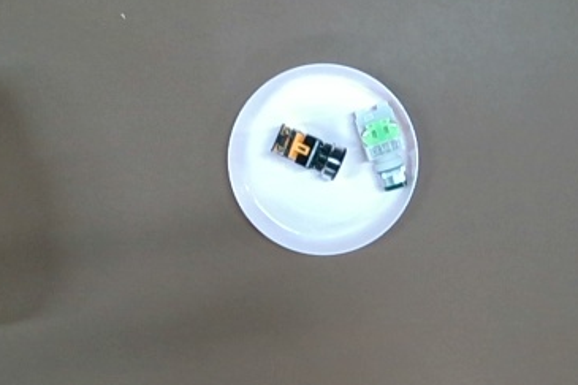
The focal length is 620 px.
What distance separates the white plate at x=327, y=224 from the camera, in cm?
61.7cm
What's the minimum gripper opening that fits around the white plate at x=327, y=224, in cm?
18.6cm
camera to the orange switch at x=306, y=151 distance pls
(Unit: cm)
57.2cm
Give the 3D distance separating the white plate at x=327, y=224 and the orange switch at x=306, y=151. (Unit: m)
0.083m
